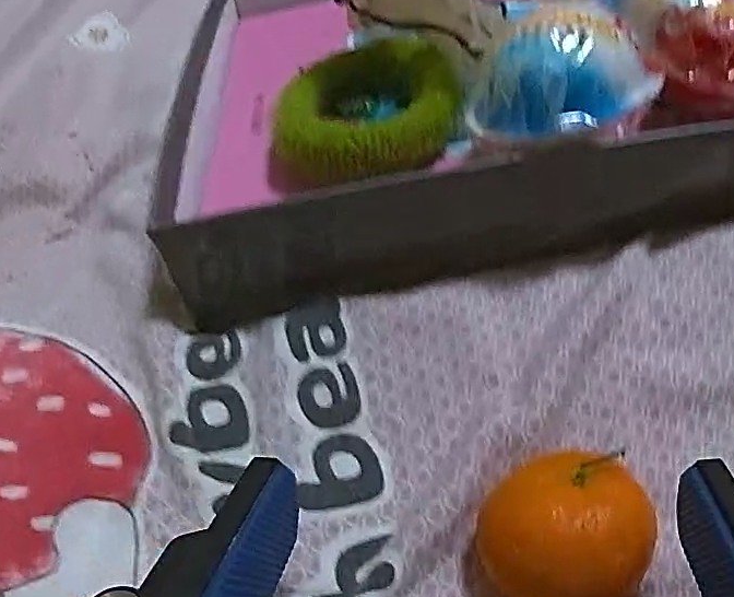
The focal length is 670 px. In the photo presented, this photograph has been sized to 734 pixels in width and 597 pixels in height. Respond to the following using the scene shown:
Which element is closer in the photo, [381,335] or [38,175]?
[381,335]

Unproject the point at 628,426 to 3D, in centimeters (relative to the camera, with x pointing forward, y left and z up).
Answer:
(15.3, -6.3, -3.2)

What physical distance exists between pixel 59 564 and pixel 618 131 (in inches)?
7.20

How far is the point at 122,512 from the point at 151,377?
0.128ft

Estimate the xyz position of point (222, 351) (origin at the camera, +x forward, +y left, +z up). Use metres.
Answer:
(0.184, 0.040, -0.015)

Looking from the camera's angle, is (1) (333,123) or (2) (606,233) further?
(1) (333,123)

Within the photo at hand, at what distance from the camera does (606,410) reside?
0.156m

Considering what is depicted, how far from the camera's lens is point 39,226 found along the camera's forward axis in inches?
9.91

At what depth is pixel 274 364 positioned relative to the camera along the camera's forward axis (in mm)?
179

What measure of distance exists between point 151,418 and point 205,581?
0.302 feet

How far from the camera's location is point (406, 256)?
18.5 centimetres

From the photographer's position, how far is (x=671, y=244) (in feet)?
0.594

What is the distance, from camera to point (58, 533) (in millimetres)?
152

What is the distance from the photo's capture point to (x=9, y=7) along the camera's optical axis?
415 mm

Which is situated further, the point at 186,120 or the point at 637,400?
the point at 186,120

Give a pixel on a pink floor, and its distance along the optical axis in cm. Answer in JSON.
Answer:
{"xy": [241, 153], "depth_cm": 24.5}

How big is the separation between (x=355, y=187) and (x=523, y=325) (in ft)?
0.187

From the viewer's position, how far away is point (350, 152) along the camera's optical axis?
0.664ft

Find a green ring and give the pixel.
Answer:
(366, 97)
